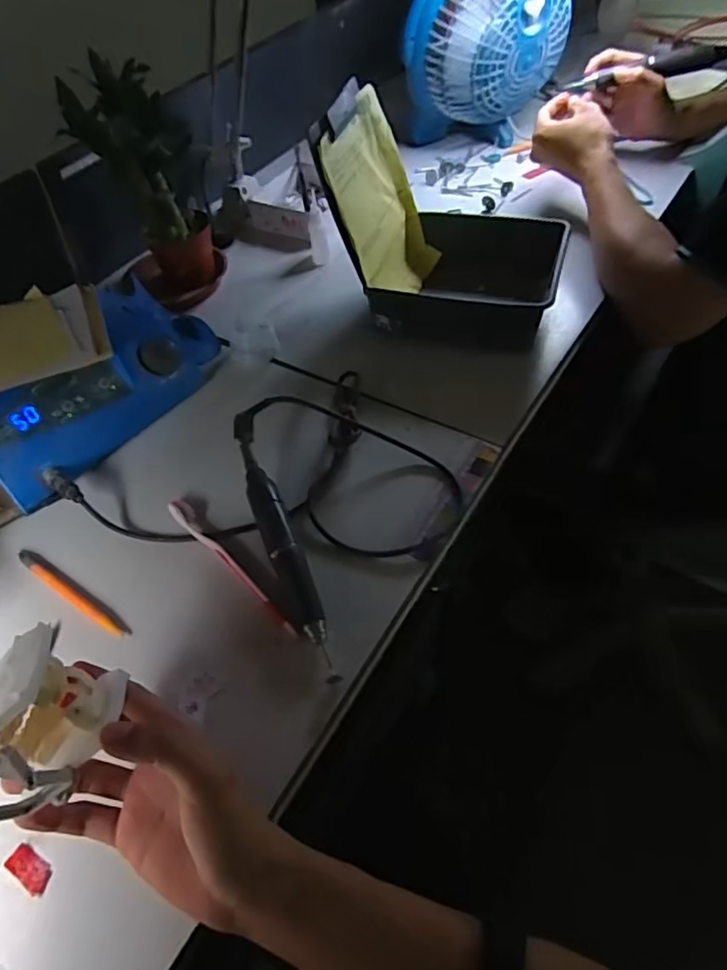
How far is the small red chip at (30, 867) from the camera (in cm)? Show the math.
Edges: (11, 853), (46, 888)
Real span across the view: about 3.0 cm
Span in the image = sqrt((46 - 11)^2 + (888 - 853)^2) = 49 px
Focal length: about 590 px
Distance from the camera = focal length * real span / span in the image = 590 * 3.0 / 49 = 36.1 cm
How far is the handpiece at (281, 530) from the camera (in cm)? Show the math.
Edges: (277, 398), (329, 682)
Real span across the view: about 22.8 cm
Span in the image = sqrt((329 - 277)^2 + (682 - 398)^2) = 289 px
Distance from the camera = focal length * real span / span in the image = 590 * 22.8 / 289 = 46.5 cm
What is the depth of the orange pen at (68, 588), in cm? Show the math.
Edges: (19, 552), (128, 635)
Real span across the view: about 10.9 cm
Span in the image = sqrt((128 - 19)^2 + (635 - 552)^2) = 137 px
Distance from the camera = focal length * real span / span in the image = 590 * 10.9 / 137 = 46.9 cm
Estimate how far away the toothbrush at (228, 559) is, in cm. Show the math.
Edges: (174, 500), (292, 633)
Real span across the view: about 14.1 cm
Span in the image = sqrt((292 - 174)^2 + (633 - 500)^2) = 178 px
Distance from the camera = focal length * real span / span in the image = 590 * 14.1 / 178 = 46.7 cm
